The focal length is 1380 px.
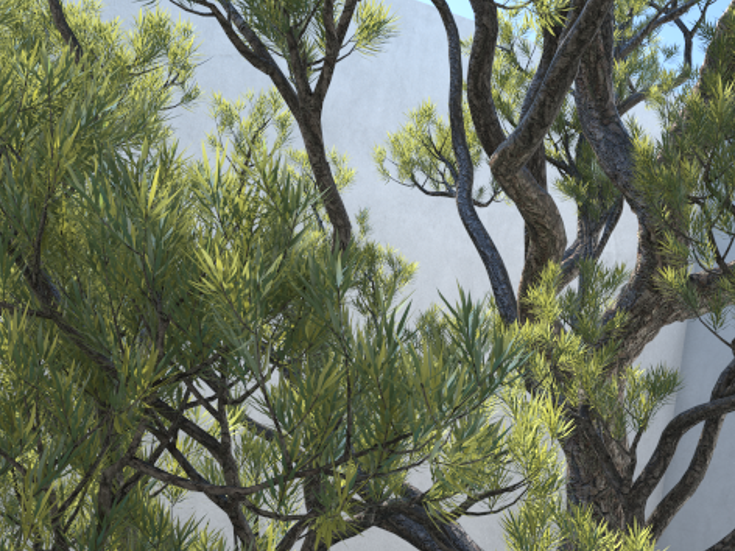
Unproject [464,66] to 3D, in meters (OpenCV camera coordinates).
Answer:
(0.40, -0.85, 5.75)

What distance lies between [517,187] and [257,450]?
80 cm

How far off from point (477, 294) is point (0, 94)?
5057mm

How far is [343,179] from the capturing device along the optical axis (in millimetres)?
2995

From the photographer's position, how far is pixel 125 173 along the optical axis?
0.78 metres

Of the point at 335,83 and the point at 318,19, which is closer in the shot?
the point at 318,19

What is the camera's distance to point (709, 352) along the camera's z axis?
20.8 ft

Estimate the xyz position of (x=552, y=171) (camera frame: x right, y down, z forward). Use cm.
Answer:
(80, -45, 602)

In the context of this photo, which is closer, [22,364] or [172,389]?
[22,364]

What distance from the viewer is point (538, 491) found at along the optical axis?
131 cm

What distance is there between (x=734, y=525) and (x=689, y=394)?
685 mm

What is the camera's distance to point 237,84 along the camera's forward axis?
5.18 metres

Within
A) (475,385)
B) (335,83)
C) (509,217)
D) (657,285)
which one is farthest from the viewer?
(509,217)

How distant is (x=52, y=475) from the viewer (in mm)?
778

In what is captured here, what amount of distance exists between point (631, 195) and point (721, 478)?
14.0ft

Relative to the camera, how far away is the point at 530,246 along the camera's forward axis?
2081mm

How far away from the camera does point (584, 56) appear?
223 cm

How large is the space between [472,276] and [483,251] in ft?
10.5

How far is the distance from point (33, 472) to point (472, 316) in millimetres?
261

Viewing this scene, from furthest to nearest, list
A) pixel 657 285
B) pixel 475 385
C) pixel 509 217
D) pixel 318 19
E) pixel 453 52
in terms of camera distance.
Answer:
pixel 509 217
pixel 453 52
pixel 657 285
pixel 318 19
pixel 475 385

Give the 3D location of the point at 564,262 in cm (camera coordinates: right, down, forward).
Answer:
(38, -3, 268)

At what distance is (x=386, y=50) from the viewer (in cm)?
554

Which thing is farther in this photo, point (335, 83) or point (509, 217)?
point (509, 217)
